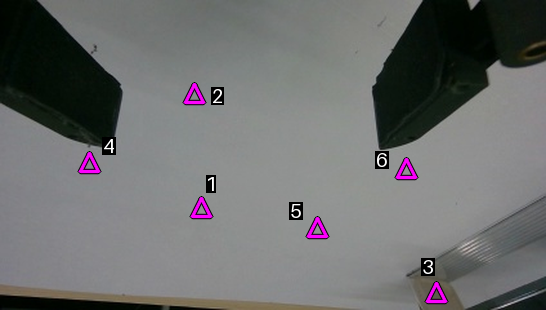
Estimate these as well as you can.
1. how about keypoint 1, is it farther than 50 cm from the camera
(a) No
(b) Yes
a
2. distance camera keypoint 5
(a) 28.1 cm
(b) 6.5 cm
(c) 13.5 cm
a
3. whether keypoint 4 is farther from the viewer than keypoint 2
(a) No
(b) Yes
b
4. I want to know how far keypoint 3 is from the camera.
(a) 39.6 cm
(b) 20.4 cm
a
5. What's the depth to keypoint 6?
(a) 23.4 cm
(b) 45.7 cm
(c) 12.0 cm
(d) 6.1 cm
a
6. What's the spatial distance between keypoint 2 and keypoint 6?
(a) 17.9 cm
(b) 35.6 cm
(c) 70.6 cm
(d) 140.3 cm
a
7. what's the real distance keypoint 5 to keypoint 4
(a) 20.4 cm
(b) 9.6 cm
a
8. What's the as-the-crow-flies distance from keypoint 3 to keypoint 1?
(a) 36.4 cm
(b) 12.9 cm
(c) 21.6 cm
a
